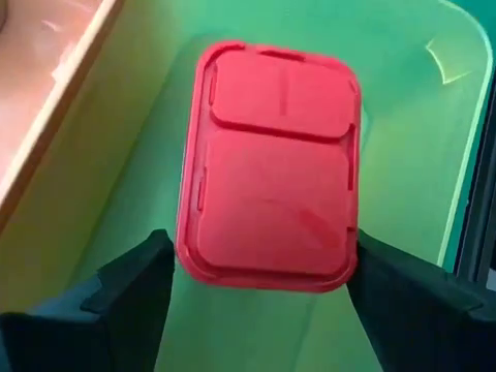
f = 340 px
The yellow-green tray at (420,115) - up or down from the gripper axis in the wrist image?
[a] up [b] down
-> a
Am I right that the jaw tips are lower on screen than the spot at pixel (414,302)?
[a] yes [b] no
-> b
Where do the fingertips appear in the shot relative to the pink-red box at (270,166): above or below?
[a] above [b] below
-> b
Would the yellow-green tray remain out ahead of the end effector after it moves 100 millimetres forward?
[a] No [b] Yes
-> a
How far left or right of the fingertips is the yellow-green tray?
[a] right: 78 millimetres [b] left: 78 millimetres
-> a
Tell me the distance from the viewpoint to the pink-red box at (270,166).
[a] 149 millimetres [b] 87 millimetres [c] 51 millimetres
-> b
